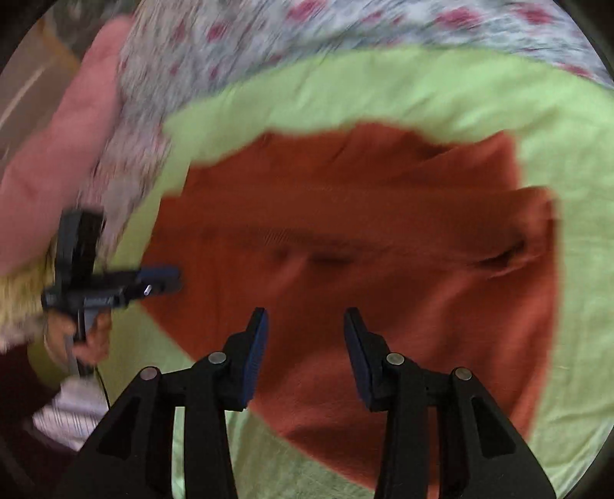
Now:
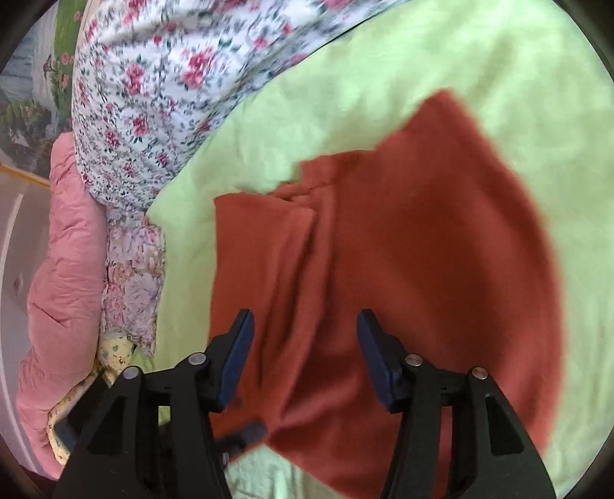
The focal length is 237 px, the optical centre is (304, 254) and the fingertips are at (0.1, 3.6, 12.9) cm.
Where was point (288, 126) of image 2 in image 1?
[356, 90]
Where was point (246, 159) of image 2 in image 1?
[300, 103]
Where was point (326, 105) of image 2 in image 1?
[399, 89]
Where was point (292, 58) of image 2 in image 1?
[389, 41]
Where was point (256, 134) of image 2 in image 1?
[323, 85]
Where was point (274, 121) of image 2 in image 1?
[346, 81]
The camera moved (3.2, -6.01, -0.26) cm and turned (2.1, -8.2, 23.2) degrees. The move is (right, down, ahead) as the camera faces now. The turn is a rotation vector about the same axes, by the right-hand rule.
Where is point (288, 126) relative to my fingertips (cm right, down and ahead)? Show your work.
Match in image 1: (356, 90)
Lens distortion: too large to triangulate
Depth: about 23.0 cm
Right of the camera: about -1.8 cm
Down from the camera: about -13.9 cm
Offset = (right, down, depth) - fingertips = (-1.8, -13.9, 23.0) - (0.1, 3.6, 12.9) = (-1.9, -17.5, 10.1) cm
Between the fingers? no
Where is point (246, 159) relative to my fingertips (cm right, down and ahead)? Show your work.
Match in image 1: (300, 103)
Lens distortion: too large to triangulate
Depth: about 28.7 cm
Right of the camera: about -7.7 cm
Down from the camera: about -12.4 cm
Offset = (right, down, depth) - fingertips = (-7.7, -12.4, 28.7) - (0.1, 3.6, 12.9) = (-7.8, -16.0, 15.8) cm
Between the fingers? no
